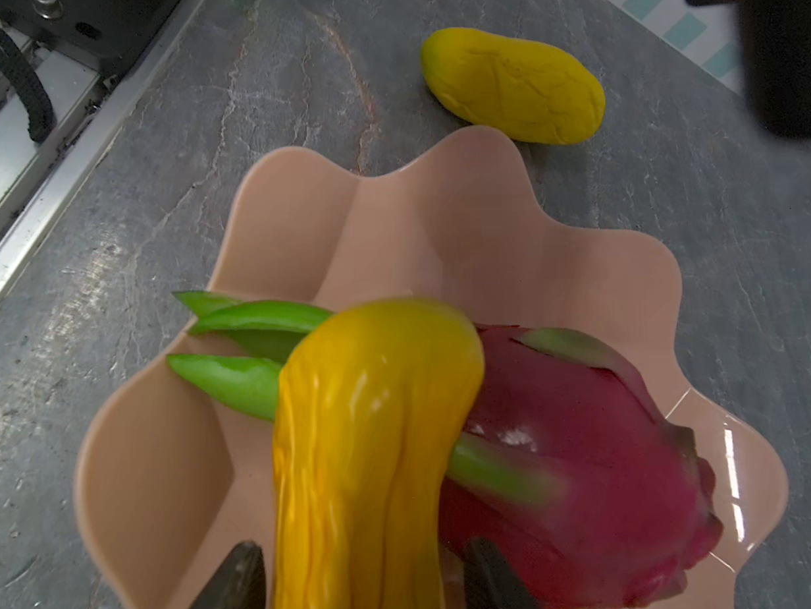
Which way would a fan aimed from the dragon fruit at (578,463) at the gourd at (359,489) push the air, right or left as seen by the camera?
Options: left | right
left
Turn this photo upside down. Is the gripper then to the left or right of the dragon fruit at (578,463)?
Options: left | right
right
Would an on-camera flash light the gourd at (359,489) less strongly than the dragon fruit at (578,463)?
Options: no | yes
no
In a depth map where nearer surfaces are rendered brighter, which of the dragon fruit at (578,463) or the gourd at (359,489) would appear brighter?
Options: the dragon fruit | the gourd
the gourd
